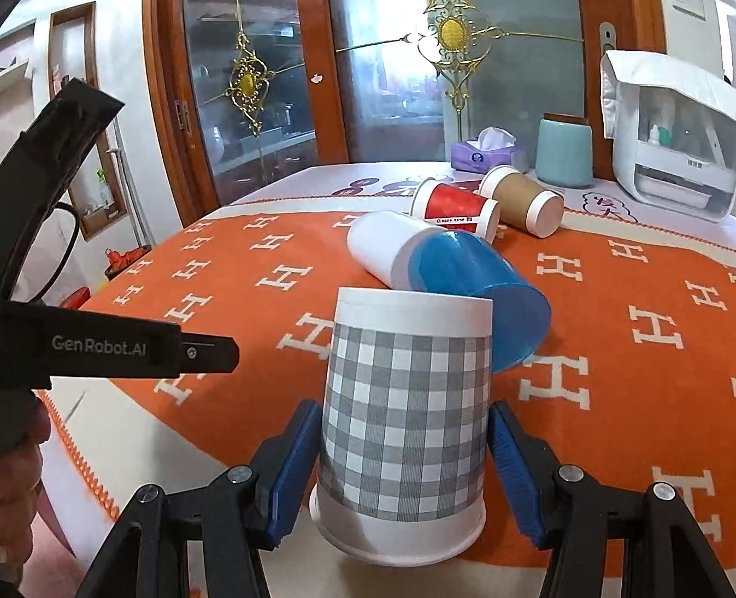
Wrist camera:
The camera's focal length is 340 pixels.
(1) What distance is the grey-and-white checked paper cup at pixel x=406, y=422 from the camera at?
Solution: Roughly 3.3 inches from the viewpoint.
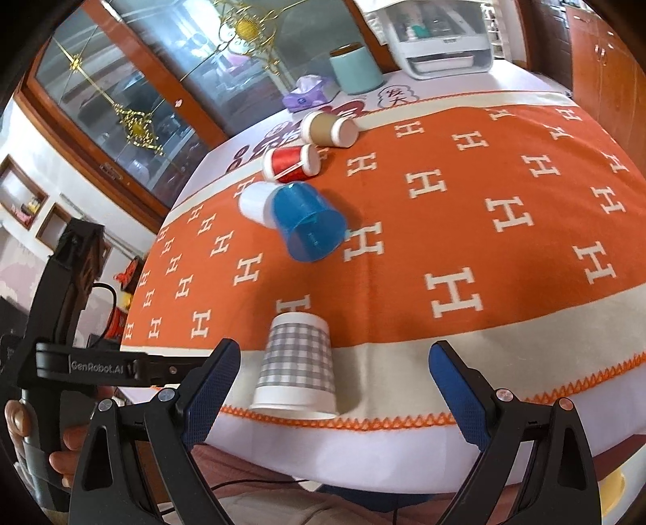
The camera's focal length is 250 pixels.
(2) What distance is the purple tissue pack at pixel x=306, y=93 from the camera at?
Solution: Roughly 21.5 inches from the viewpoint.
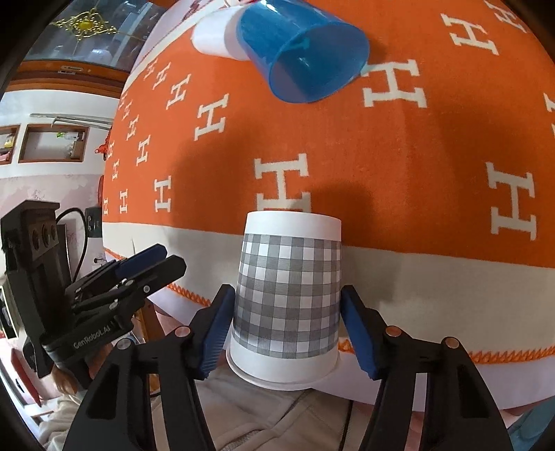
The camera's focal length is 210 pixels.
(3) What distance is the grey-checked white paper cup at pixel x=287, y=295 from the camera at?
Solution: Roughly 3.5 inches from the viewpoint.
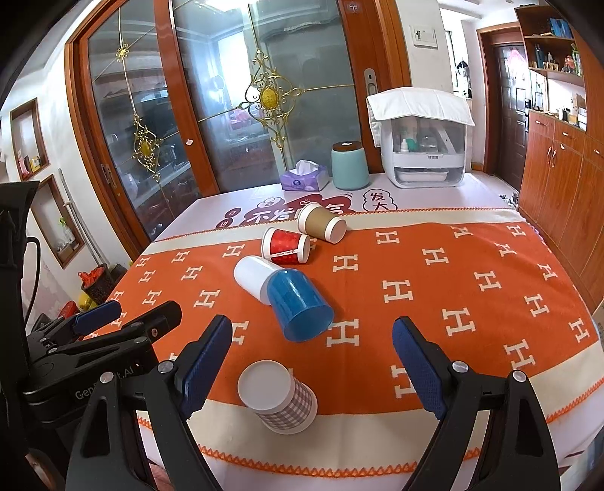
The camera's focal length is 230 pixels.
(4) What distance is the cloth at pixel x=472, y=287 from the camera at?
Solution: Roughly 12.8 inches from the viewpoint.
